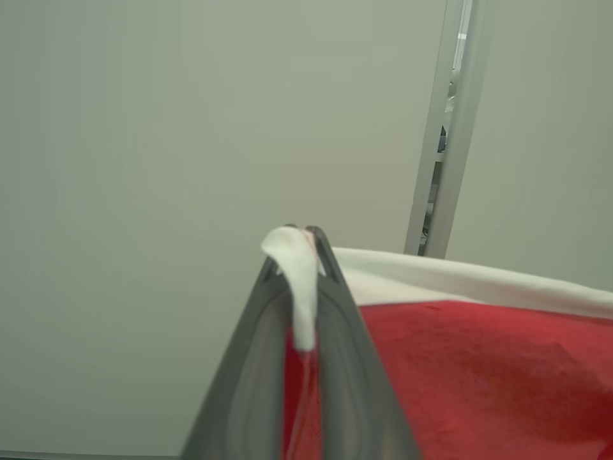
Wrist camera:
camera depth of pixel (327,148): 20 inches
camera-to-pixel (516,71) distance: 20 inches
Euclidean distance pixel (55,62) to pixel (516,71): 29 inches
nearer the camera, pixel (55,62) or pixel (532,185): pixel (55,62)
pixel (189,406) range from camera: 25 inches
pixel (9,400) depth value: 24 inches
lens-to-pixel (129,268) distance: 22 inches
